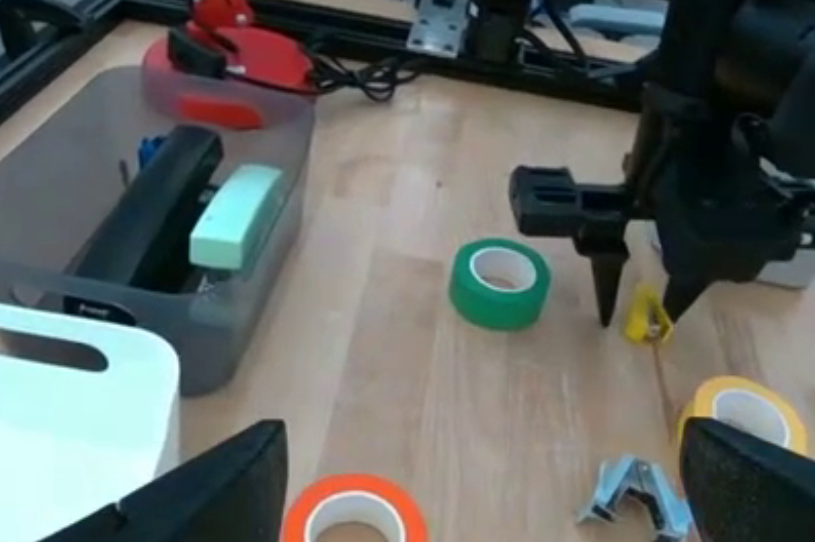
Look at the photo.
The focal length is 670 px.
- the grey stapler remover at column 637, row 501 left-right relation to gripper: right
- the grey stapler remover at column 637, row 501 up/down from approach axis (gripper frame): down 0.145 meters
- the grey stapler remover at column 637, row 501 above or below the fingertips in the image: below
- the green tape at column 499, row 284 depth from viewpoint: 0.429 meters
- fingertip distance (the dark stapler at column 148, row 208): 0.321 meters
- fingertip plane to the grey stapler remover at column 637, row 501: 0.191 meters
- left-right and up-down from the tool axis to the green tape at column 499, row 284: right 0.040 meters, then down 0.067 meters
